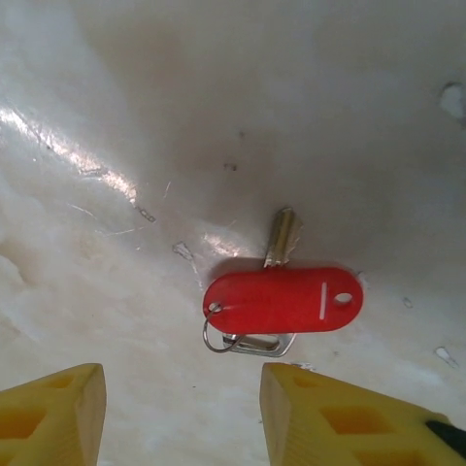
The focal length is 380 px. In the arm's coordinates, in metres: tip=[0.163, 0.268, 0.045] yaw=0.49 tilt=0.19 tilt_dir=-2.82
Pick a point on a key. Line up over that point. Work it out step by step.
Key: pixel (282, 301)
Going straight down, the gripper lands at: (200, 308)
Offset right in the image ≈ 0.025 m
Offset up in the image ≈ 0.005 m
Image right, in the arm's axes = (cos(yaw), sin(yaw)) = (cos(0.49), sin(0.49)) = (0.882, 0.471)
Image up, in the arm's axes = (-sin(yaw), cos(yaw)) = (-0.471, 0.882)
Move = offset right × image right + offset up × image up = 0.025 × (0.882, 0.471) + 0.005 × (-0.471, 0.882) = (0.020, 0.016) m
Target = tip + move = (0.163, 0.268) + (0.020, 0.016) = (0.183, 0.284) m
Length of the move = √(0.020² + 0.016²) = 0.026 m
Lined up before moving (within 0.02 m)? 0.026 ≥ 0.02, so no
